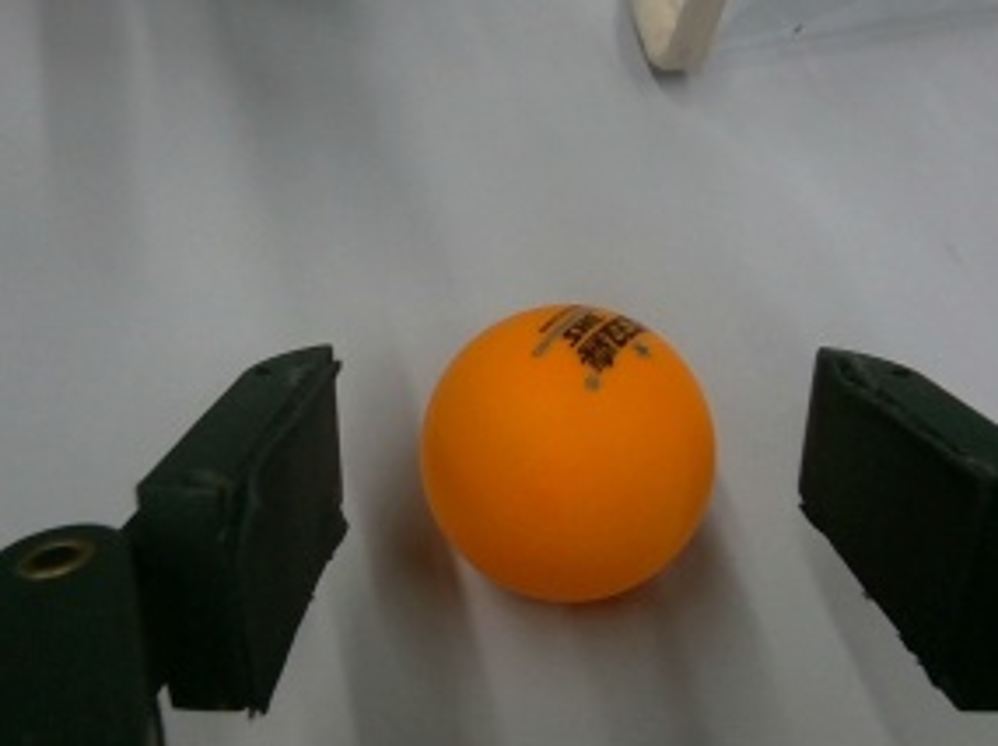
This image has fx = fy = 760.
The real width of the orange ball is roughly 3.8 cm.
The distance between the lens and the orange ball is 8.8 cm.
